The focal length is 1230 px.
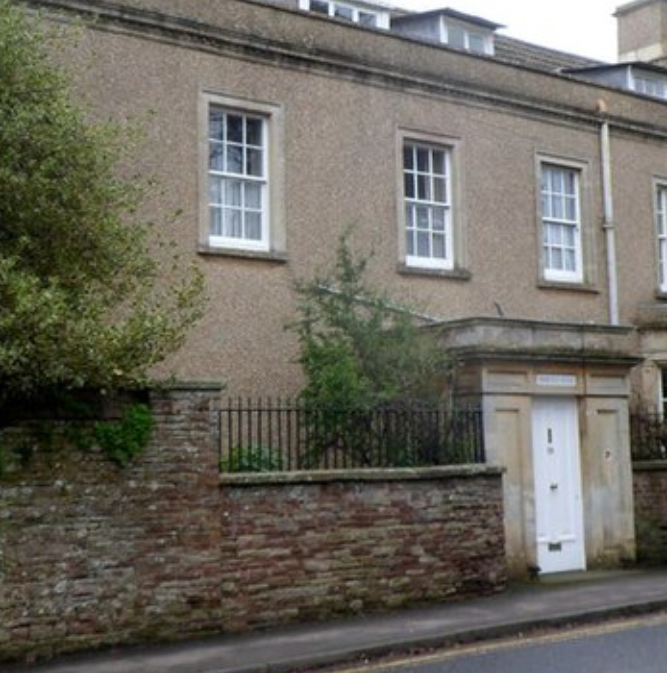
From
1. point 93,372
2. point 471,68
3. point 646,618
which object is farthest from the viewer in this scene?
point 471,68

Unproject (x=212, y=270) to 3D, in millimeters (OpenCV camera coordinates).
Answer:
(-1731, -950, 17626)

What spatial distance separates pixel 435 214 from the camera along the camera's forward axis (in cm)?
2085

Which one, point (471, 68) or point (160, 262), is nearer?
point (160, 262)

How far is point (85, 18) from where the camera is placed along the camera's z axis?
1676 cm

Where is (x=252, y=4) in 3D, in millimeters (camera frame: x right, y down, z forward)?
(-1237, -5076, 18699)

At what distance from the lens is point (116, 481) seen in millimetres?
12414

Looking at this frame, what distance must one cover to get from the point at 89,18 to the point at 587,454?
9.46 m

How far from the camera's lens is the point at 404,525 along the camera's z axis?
14643 millimetres

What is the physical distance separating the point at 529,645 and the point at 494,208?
10472 mm

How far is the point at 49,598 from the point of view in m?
11.8

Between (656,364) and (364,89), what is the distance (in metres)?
7.75

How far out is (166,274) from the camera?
55.9 ft

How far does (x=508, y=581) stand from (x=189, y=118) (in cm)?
790

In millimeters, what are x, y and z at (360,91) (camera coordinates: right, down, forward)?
(437, -3985, 19881)

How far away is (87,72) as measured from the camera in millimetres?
16692

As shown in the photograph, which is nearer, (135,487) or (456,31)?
(135,487)

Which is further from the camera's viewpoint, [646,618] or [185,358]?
[185,358]

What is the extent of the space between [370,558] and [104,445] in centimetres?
360

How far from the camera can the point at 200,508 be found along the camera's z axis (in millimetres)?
12904

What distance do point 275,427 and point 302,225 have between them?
334cm

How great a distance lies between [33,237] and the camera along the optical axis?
1207 cm

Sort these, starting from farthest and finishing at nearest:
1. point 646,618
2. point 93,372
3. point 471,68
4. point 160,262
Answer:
1. point 471,68
2. point 160,262
3. point 646,618
4. point 93,372
